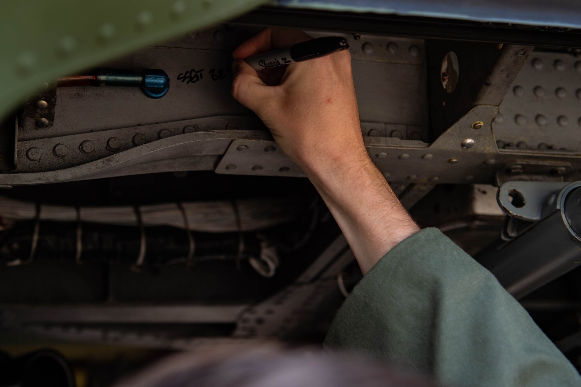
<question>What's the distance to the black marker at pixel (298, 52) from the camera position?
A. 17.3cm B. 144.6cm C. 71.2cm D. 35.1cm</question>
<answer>C. 71.2cm</answer>
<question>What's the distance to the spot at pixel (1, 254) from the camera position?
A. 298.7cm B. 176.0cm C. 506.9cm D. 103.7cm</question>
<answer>D. 103.7cm</answer>
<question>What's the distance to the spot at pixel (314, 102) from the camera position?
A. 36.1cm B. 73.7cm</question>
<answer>B. 73.7cm</answer>
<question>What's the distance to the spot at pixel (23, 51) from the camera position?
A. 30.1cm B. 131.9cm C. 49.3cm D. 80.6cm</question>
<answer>C. 49.3cm</answer>
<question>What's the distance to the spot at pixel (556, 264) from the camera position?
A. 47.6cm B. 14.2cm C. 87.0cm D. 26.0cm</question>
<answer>C. 87.0cm</answer>
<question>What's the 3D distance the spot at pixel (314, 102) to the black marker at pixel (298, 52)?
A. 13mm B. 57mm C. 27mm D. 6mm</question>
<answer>B. 57mm</answer>
